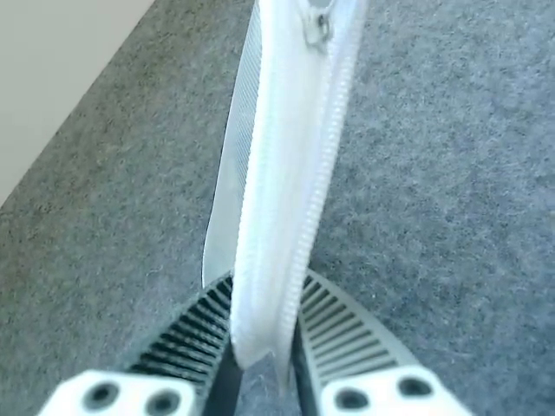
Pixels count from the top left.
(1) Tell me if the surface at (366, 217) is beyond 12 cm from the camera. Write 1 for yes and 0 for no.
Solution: 1
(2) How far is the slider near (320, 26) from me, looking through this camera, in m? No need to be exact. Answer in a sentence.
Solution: The slider near (320, 26) is at a depth of 0.08 m.
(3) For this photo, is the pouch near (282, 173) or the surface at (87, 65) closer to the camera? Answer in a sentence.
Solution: Depth-wise, of the pouch near (282, 173) and the surface at (87, 65), the nearer is the pouch near (282, 173).
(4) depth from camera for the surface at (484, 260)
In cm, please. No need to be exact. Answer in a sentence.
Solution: Along the camera's viewing axis, the surface at (484, 260) is 23 cm out.
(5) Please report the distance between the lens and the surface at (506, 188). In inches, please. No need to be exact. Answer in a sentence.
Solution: In this image, the depth of the surface at (506, 188) is roughly 9 in.
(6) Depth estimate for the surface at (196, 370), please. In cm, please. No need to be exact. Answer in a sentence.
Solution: The distance between the lens and the surface at (196, 370) is 9 cm.
